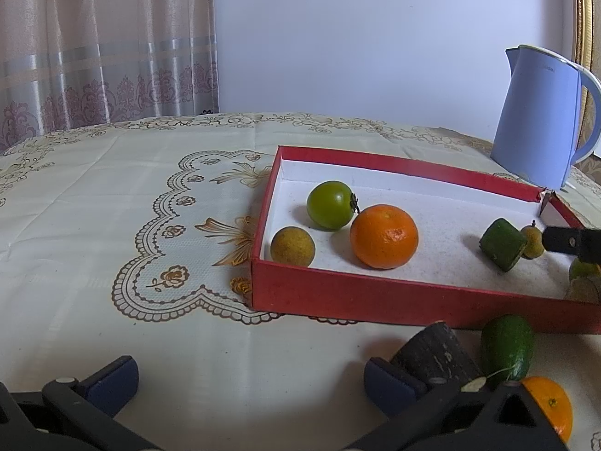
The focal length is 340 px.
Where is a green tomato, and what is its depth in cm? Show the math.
Location: (331, 205)
Opposite edges: (314, 222), (349, 187)
Apparent span = √((349 - 314)² + (222 - 187)²) = 49 px
True span ≈ 3.6 cm
Depth = focal length · true span / apparent span = 340 · 3.6 / 49 = 25.0 cm
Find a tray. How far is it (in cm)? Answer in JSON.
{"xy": [459, 210], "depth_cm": 28.5}
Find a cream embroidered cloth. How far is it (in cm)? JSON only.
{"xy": [83, 247], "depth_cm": 23.5}
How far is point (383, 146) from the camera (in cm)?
43.5
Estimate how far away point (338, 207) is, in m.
0.231
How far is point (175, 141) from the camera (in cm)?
43.4
